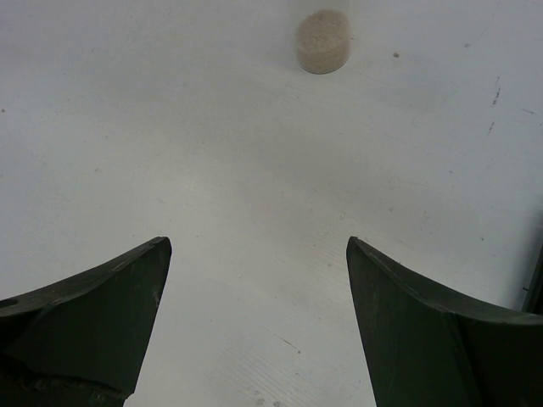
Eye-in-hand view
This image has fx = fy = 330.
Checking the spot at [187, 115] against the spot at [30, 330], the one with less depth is the spot at [30, 330].
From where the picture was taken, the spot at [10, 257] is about 39 cm away.
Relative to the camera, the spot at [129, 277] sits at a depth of 11 cm.
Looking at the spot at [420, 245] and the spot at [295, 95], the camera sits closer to the spot at [420, 245].
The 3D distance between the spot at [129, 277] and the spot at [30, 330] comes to 4 cm.
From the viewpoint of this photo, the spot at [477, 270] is 29 cm away.
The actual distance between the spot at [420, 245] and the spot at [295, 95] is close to 21 cm.
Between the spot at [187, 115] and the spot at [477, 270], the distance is 35 cm.
